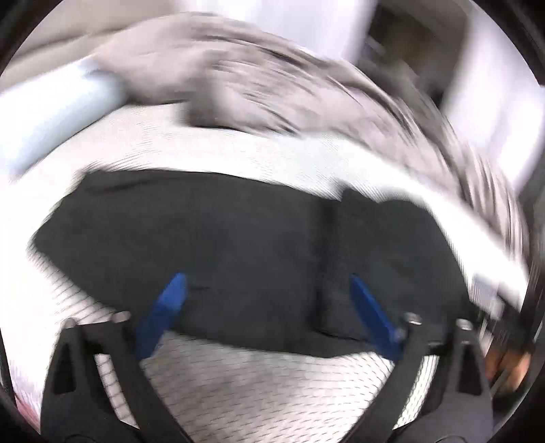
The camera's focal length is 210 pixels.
Judging from the image, how far is the spot at (x=283, y=161) from the spot at (x=94, y=278) in millimetres? Leave out the unit.
349
Compute the depth of the spot at (x=206, y=330) in camera coordinates. (Unit: millimetres) Leave out the unit.
149
How far is the spot at (x=192, y=156) from the spot at (x=389, y=173) in millimetres? Leave out the unit.
478
Along the viewing direction, how far away is the spot at (x=94, y=278) in millimetres? Leave out the unit.
135
